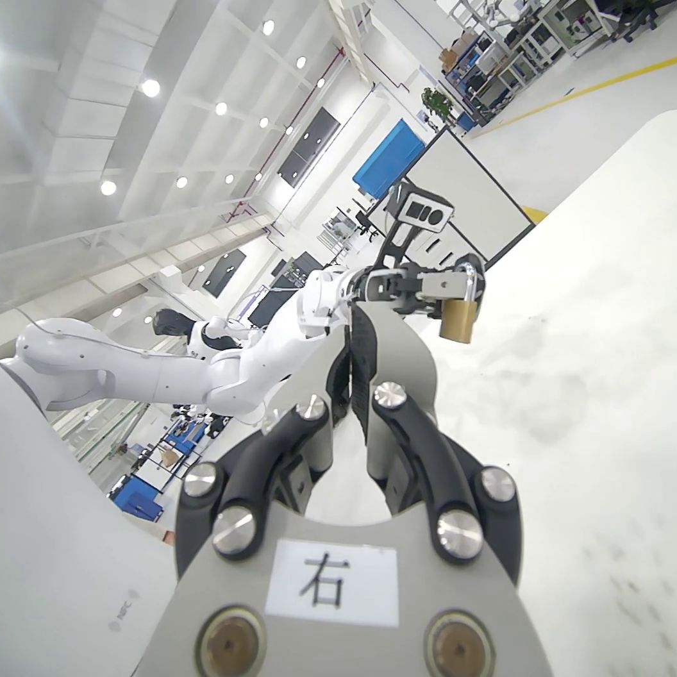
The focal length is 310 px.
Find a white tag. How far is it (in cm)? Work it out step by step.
Pixel: (317, 581)
Edges: (270, 578), (397, 588)
Span in the image = √((397 − 270)² + (588 − 578)²) = 127 px
True span ≈ 2.3 cm
Distance from the camera = focal length × true span ÷ span in the image = 310 × 2.3 ÷ 127 = 5.6 cm
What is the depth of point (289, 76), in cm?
472.9
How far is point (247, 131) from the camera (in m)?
4.900
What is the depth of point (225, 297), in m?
5.548
